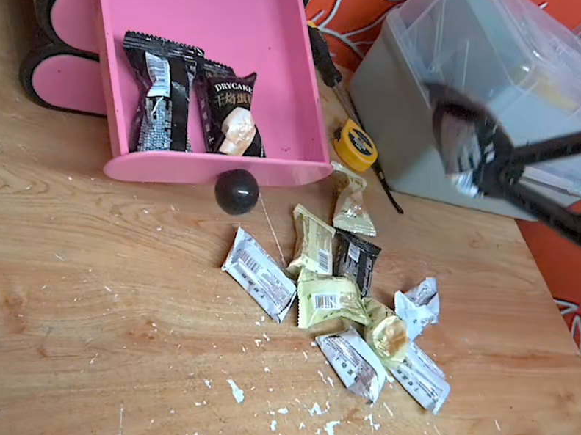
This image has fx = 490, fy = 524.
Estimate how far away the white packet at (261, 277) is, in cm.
41.8
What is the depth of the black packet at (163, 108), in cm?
32.4
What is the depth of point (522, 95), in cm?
53.5
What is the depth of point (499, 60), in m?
0.54
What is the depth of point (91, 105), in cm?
41.1
